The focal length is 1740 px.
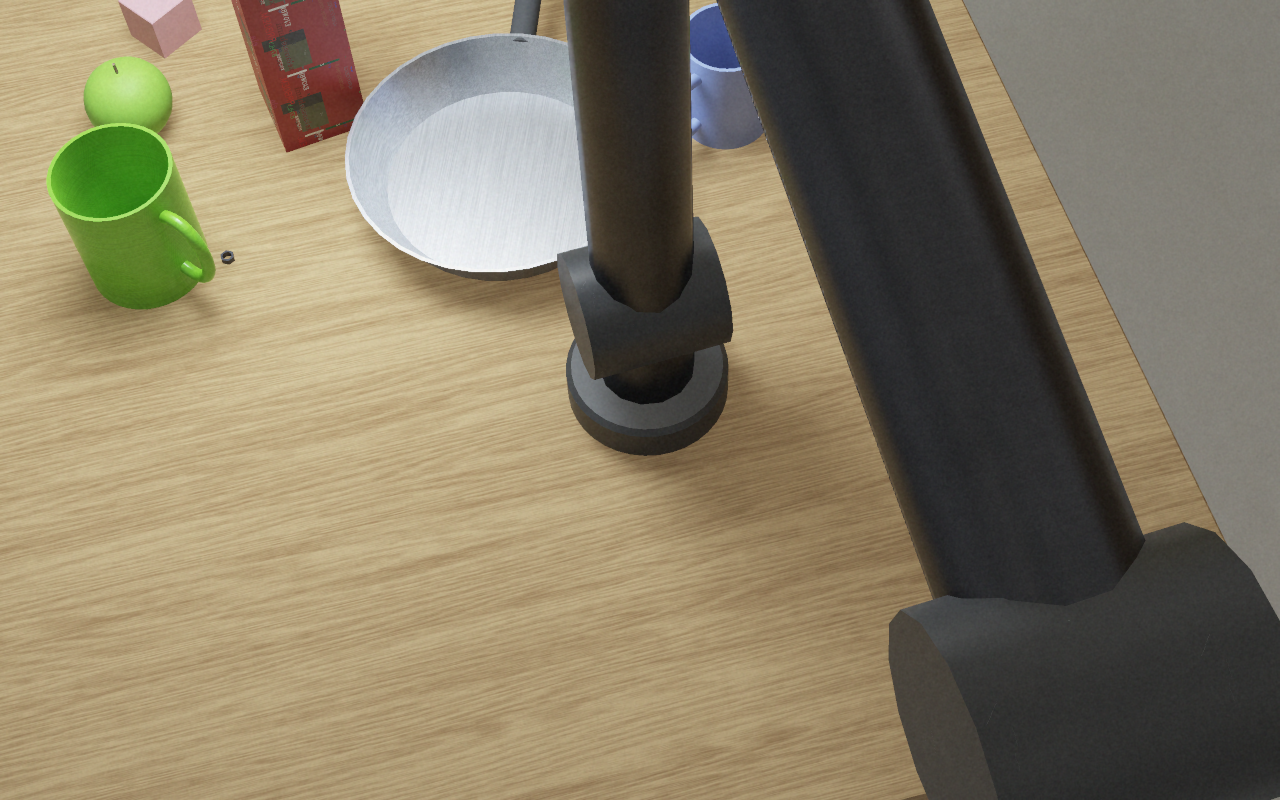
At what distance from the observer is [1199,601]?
516 millimetres

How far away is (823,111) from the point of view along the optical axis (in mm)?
573

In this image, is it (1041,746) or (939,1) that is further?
(939,1)

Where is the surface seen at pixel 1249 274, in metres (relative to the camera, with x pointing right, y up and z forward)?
(0.862, 0.177, 2.461)

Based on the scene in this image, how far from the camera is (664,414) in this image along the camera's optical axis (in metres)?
1.240

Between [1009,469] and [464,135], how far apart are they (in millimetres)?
953

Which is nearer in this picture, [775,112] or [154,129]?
[775,112]

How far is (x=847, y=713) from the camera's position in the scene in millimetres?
1157

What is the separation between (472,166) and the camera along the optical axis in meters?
1.403

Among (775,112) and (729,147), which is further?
(729,147)

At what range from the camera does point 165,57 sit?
1476 millimetres

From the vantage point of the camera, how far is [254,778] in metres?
1.144

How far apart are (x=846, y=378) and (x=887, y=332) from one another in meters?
0.740

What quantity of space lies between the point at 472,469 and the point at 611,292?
0.200m

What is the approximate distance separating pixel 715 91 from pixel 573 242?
0.161 m

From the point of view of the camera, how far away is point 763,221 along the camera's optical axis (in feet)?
4.498

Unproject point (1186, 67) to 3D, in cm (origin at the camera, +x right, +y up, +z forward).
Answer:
(83.6, 50.9, 266.4)
